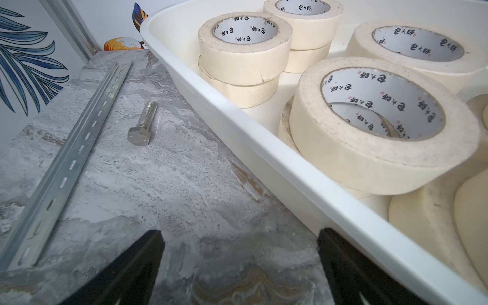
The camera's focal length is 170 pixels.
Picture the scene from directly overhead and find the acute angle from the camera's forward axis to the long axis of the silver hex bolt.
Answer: 1 degree.
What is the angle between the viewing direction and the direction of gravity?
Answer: 36 degrees.
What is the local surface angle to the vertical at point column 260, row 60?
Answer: 1 degree.
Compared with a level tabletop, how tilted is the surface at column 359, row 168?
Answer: 87 degrees.
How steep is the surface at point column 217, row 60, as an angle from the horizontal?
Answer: 90 degrees.
